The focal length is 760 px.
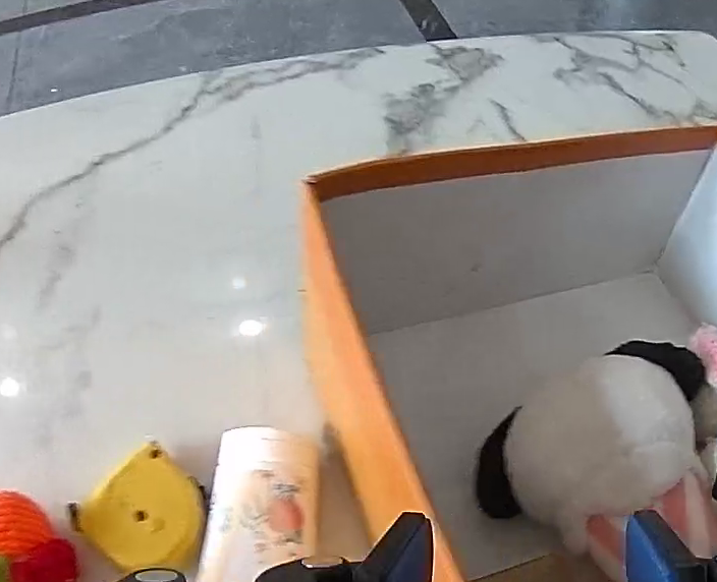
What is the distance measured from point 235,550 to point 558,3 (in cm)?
134.6

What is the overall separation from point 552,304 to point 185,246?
201 millimetres

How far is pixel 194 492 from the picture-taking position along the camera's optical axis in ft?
1.00

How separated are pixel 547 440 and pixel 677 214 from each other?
0.528 feet

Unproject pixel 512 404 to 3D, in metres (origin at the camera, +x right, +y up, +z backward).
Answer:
(0.072, -0.053, -0.350)

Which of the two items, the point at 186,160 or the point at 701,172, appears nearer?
the point at 701,172

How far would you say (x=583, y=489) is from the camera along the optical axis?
0.884 ft

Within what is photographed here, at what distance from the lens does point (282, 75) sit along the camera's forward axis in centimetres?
51.7

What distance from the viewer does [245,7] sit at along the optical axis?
4.269 feet

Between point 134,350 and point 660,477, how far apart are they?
25.4 centimetres

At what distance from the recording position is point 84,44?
4.019ft

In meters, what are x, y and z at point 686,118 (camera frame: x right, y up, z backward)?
(0.237, 0.132, -0.516)

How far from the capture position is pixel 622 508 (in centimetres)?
25.8

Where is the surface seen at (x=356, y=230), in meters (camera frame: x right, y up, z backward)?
(-0.001, 0.025, -0.316)

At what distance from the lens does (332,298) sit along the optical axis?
0.878 feet

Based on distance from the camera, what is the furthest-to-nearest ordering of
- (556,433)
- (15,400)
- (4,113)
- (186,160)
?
1. (4,113)
2. (186,160)
3. (15,400)
4. (556,433)

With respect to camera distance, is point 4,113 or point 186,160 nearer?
point 186,160

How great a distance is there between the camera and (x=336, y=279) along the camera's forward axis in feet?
0.84

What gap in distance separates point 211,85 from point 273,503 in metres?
0.32

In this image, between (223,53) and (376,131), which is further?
(223,53)

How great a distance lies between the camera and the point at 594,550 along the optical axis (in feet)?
0.87

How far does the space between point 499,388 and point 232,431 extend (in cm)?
12.8

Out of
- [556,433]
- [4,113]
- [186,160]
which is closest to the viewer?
[556,433]
